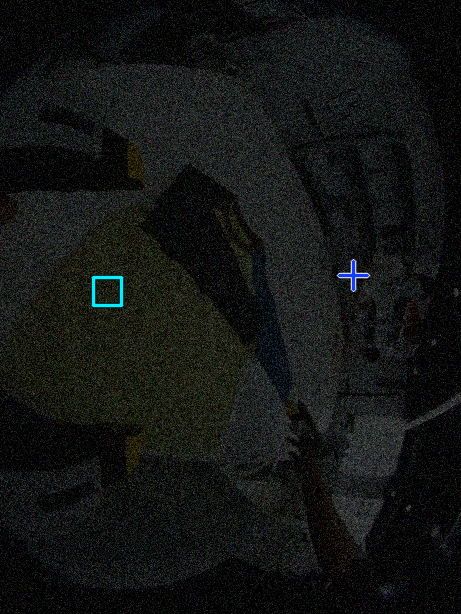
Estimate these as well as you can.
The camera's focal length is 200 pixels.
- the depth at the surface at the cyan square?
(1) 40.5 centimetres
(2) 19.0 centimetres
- (2)
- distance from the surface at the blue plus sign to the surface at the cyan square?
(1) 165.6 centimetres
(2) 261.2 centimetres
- (1)
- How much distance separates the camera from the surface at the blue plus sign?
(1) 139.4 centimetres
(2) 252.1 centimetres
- (1)
